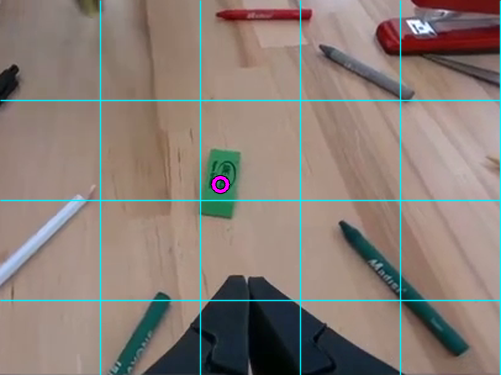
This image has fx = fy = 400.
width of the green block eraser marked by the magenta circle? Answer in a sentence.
The green block eraser marked by the magenta circle is roughly 1.9 cm across.
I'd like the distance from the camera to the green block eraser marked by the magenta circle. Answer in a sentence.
The camera sees the green block eraser marked by the magenta circle at a depth of 24.4 cm.
